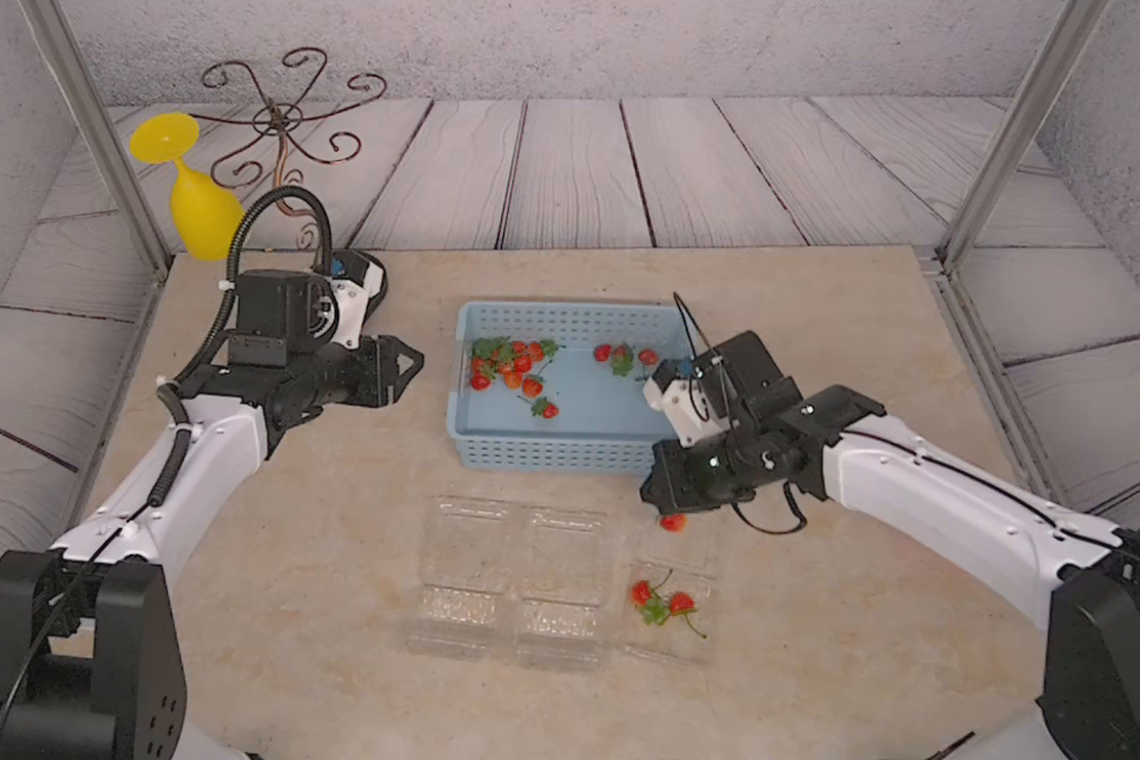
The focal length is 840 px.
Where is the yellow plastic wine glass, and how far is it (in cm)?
(199, 208), 95.4 cm
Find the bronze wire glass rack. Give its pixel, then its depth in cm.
(282, 121), 93.9 cm
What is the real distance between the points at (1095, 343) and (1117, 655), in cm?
67.5
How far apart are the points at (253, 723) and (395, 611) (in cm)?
17.0
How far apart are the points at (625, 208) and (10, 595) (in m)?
0.928
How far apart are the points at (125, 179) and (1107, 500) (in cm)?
128.4
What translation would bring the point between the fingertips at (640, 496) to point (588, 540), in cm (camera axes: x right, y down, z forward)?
-4.7, 6.6, 7.6
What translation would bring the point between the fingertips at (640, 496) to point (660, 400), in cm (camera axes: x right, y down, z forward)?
1.3, -10.3, -4.2
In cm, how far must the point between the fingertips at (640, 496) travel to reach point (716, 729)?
23.2
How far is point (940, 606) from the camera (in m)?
0.896
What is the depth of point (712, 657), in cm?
84.6
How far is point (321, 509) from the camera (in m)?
0.977
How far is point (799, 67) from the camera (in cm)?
104.7
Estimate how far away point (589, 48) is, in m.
1.027
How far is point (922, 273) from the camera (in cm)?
122.2
